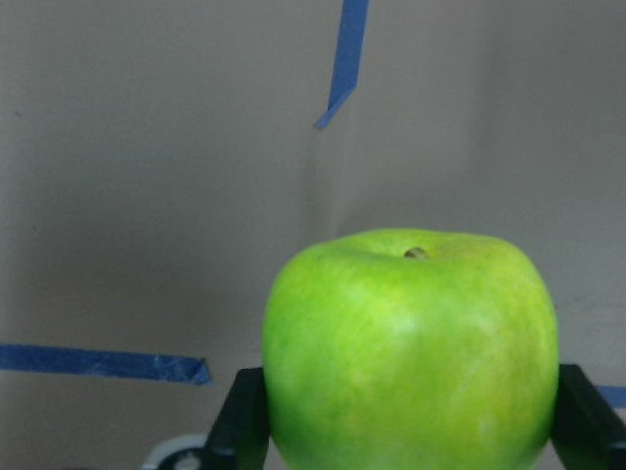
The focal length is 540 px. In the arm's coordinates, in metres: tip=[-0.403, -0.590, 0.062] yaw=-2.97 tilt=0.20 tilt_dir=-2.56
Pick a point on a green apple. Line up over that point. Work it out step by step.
Green apple: pixel (410, 346)
Where the gripper would land: (406, 385)
Gap right in the picture ~ -0.006 m
Gap up in the picture ~ 0.021 m
Picture right, in the arm's axes = (cos(yaw), sin(yaw)) = (cos(-2.97), sin(-2.97)) = (-0.985, -0.171)
Picture up, in the arm's axes = (-sin(yaw), cos(yaw)) = (0.171, -0.985)
Move = gap right * picture right + gap up * picture up = -0.006 * (-0.985, -0.171) + 0.021 * (0.171, -0.985) = (0.010, -0.020) m
Target = tip + move = (-0.403, -0.590) + (0.010, -0.020) = (-0.393, -0.610) m
Length of the move = sqrt(0.010**2 + (-0.020)**2) = 0.022 m
Lined up before the move (within 0.02 m)? 0.022 >= 0.02, so no
